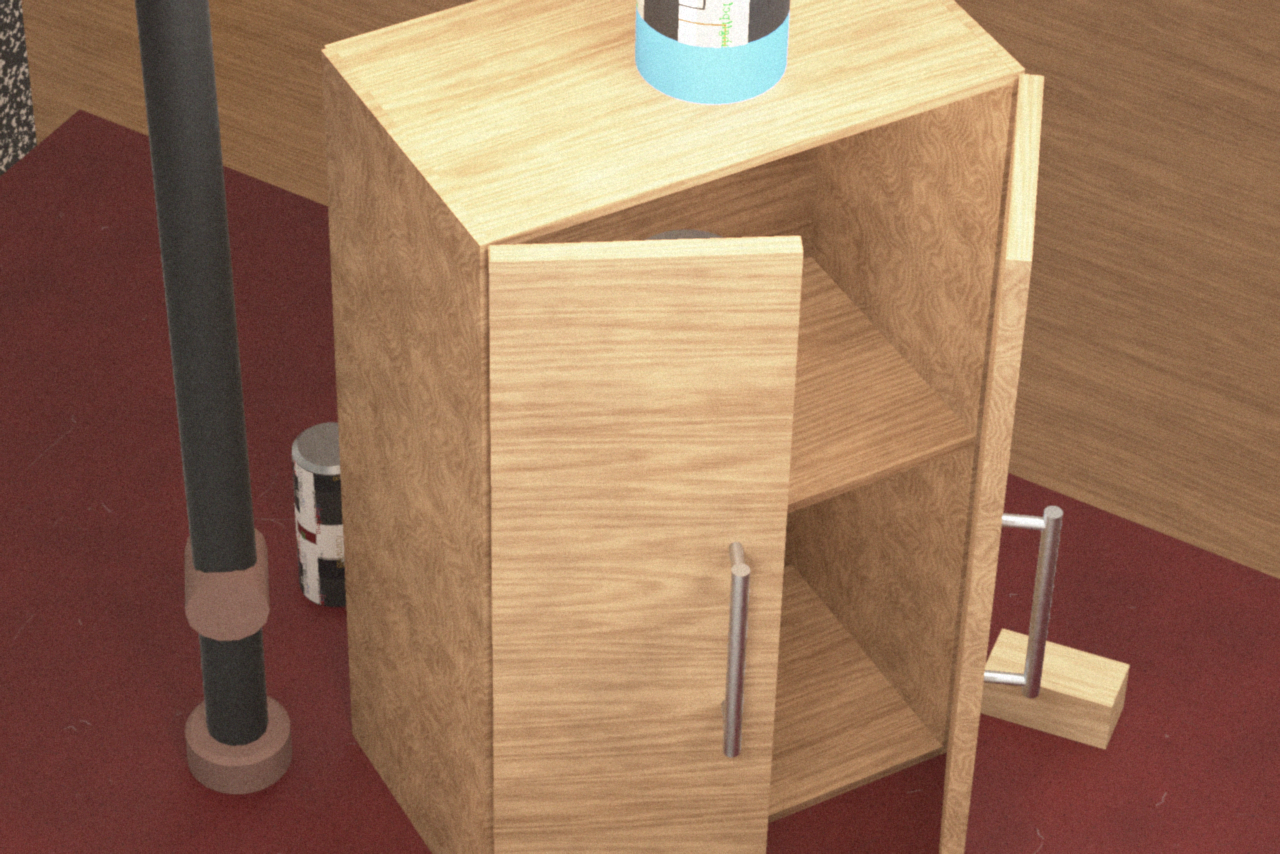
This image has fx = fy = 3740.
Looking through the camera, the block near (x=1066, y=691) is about 2.52 meters away.
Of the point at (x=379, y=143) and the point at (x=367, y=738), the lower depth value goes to the point at (x=379, y=143).
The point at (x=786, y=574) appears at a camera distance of 2.65 meters.
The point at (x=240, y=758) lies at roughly 2.47 meters from the camera.
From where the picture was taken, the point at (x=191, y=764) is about 2.50 meters away.
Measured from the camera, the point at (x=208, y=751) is 2.47 meters away.
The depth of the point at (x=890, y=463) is 2.32 meters.
